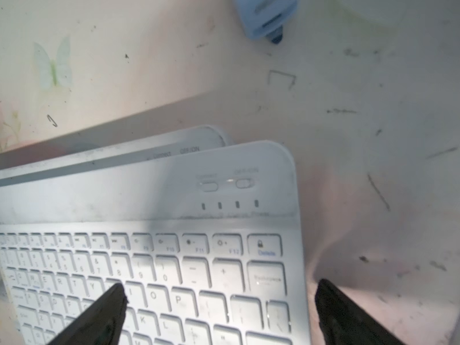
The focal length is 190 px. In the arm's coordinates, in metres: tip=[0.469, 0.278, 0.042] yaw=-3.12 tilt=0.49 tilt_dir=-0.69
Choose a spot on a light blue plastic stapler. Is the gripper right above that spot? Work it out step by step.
Light blue plastic stapler: pixel (264, 15)
Going straight down, the gripper lands at: (217, 289)
Error right in the image: about 0.017 m
Error up in the image: about 0.111 m
Image right, in the arm's axes = (cos(yaw), sin(yaw)) = (cos(-3.12), sin(-3.12)) = (-1.000, -0.022)
Image up, in the arm's axes = (-sin(yaw), cos(yaw)) = (0.022, -1.000)
Move = error right * image right + error up * image up = 0.017 * (-1.000, -0.022) + 0.111 * (0.022, -1.000) = (-0.015, -0.111) m
New position = tip + move = (0.469, 0.278) + (-0.015, -0.111) = (0.454, 0.167) m
Distance to move = sqrt((-0.015)^2 + (-0.111)^2) = 0.112 m
Lined up (within 0.02 m)? 0.112 >= 0.02, so no
